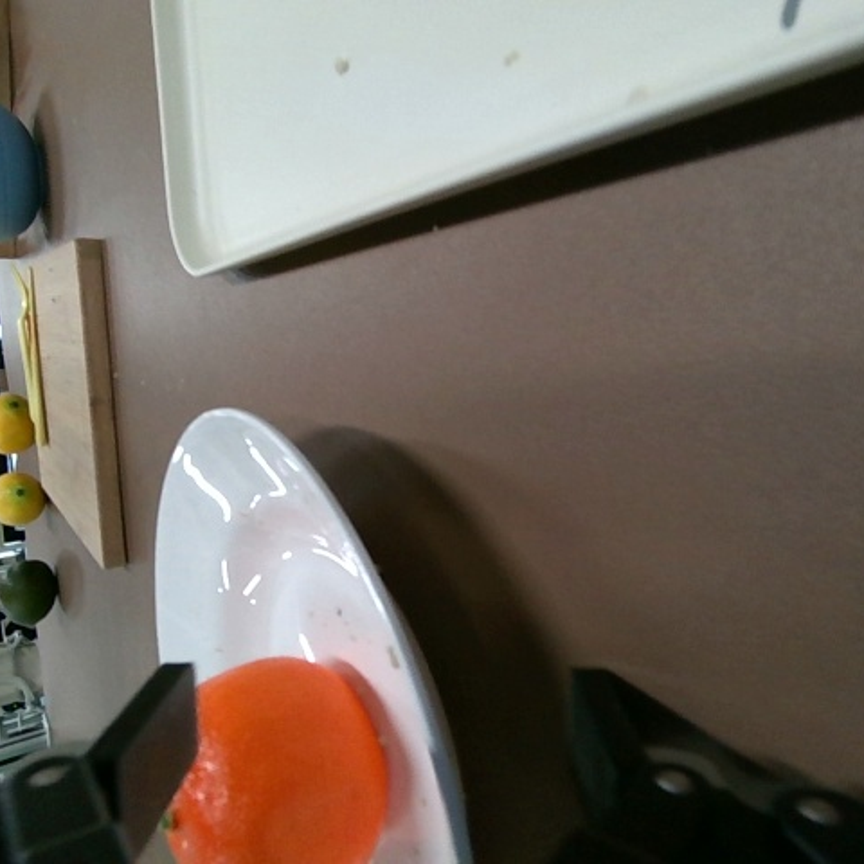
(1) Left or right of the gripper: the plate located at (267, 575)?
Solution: Pretty sure it's left.
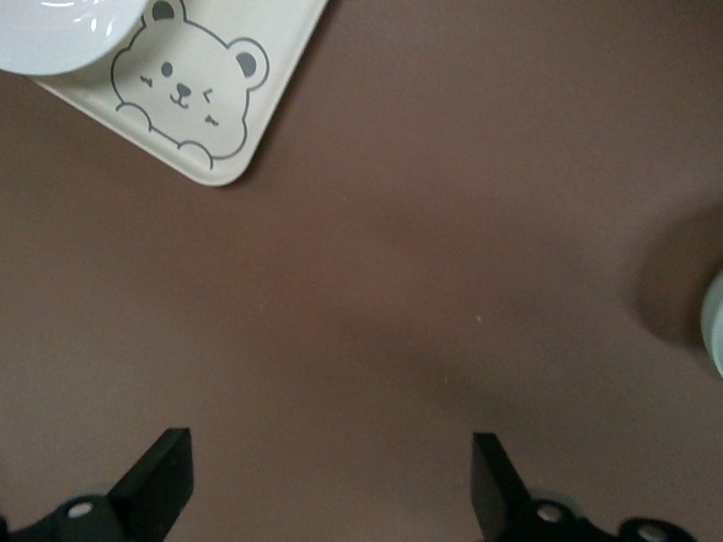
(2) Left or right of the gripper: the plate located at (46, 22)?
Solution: Pretty sure it's left.
